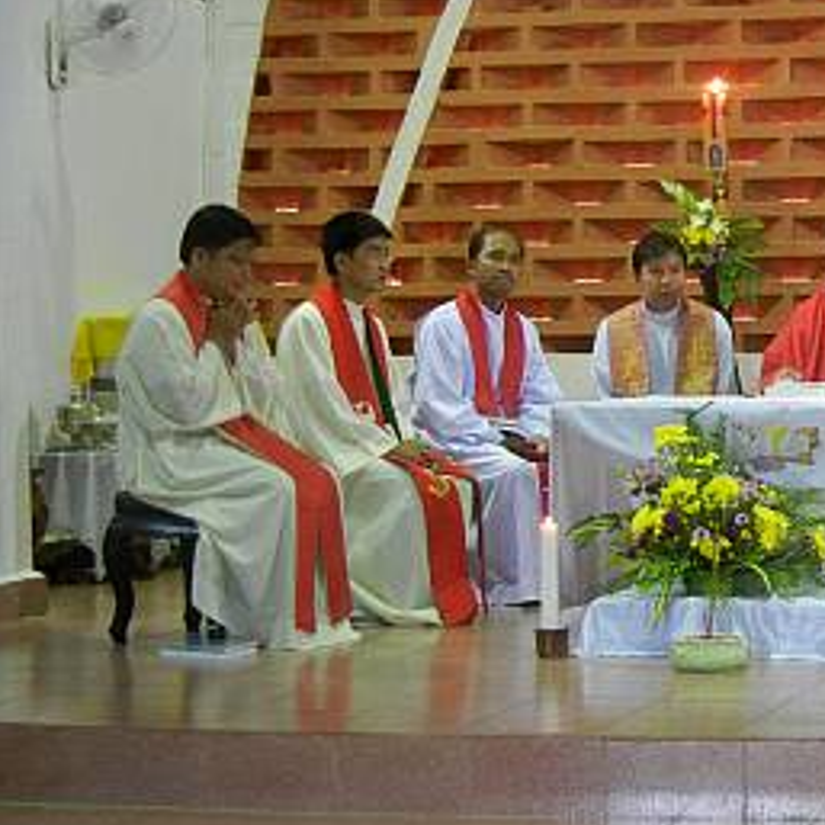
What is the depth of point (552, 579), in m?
7.85
